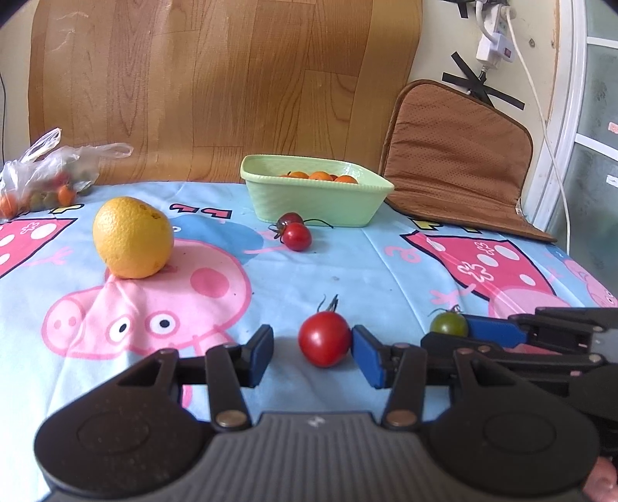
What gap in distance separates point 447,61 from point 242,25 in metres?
0.37

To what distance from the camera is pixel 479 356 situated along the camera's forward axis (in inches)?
3.49

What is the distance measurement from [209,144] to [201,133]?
0.02 metres

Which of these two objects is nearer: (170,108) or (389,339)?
(389,339)

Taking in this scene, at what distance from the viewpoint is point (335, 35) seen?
345 mm

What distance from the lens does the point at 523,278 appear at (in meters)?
0.28

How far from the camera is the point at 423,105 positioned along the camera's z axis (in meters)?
0.43

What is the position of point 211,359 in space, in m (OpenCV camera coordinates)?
(-0.035, 0.032, 0.090)

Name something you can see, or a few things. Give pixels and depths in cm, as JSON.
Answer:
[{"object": "wood panel wall", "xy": [216, 85], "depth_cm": 37.7}, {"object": "brown cushion", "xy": [456, 155], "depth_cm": 48.3}, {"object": "red tomato", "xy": [325, 338], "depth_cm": 14.3}, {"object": "large orange", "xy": [133, 238], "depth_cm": 16.4}]

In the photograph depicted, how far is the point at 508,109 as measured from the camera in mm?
453

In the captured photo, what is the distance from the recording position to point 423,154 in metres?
0.48

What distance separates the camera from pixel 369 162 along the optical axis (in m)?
0.50

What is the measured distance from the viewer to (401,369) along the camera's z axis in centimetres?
8.5

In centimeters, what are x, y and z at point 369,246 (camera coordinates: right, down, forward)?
(5.4, -1.9, 28.8)

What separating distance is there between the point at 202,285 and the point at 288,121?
0.35m

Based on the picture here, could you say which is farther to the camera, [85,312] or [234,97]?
[234,97]

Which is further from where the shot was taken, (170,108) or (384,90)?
(384,90)

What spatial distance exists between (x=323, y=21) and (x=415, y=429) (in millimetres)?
500
